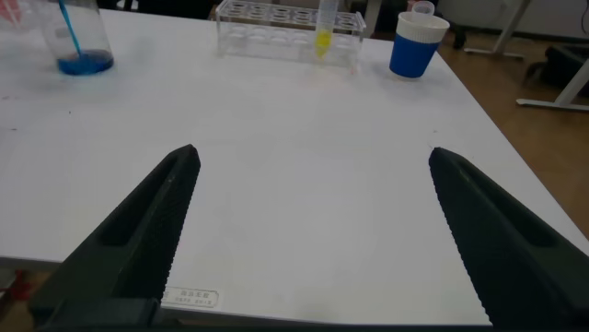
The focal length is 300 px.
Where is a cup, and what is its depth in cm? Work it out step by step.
Position in the image: (421, 28)
Edges: (394, 41), (436, 49)
Size in the image = sqrt((436 - 394)^2 + (49 - 41)^2) = 43 px
Actual size ≈ 6.5 cm
Depth = focal length * actual size / size in the image = 300 * 6.5 / 43 = 45.3 cm
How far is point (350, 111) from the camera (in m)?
0.419
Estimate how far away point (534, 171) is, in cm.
152.8
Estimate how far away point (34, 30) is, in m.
0.520
